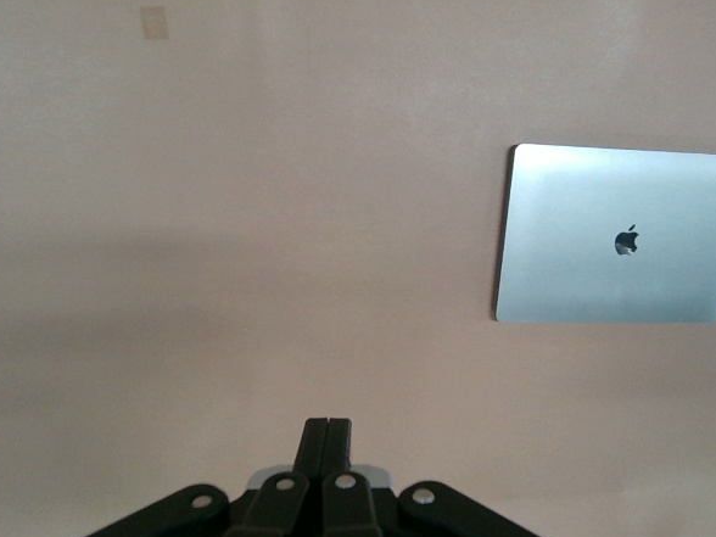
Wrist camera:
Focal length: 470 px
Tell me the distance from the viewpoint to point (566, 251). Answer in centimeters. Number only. 56.2
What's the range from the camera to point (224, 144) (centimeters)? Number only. 49.7
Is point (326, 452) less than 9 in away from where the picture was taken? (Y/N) Y
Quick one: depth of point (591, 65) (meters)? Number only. 0.519
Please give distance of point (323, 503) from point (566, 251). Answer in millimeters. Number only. 526
